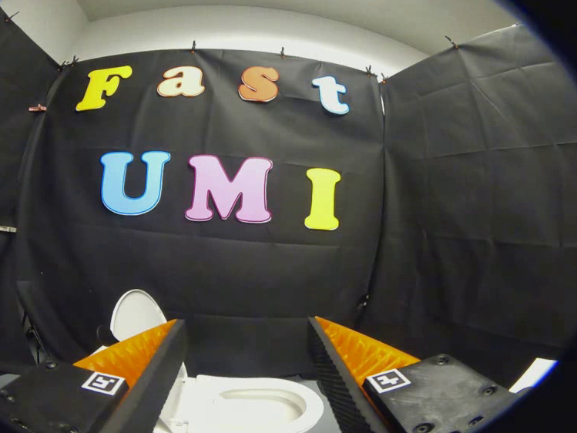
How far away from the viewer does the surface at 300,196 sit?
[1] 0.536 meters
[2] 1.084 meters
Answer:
2
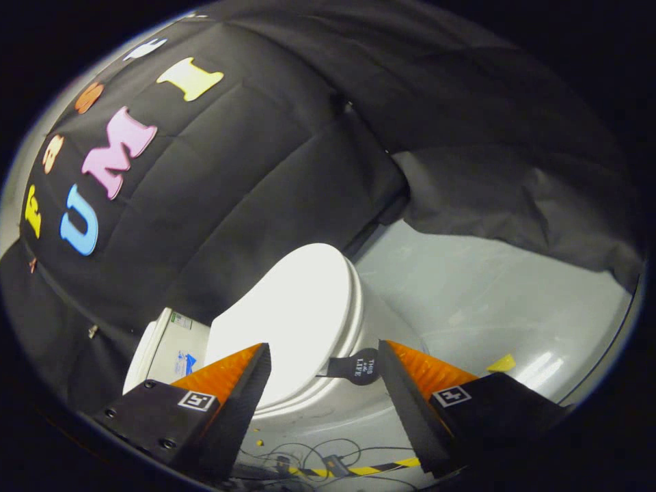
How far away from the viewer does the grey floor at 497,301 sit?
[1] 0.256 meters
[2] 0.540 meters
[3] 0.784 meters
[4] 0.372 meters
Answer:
2
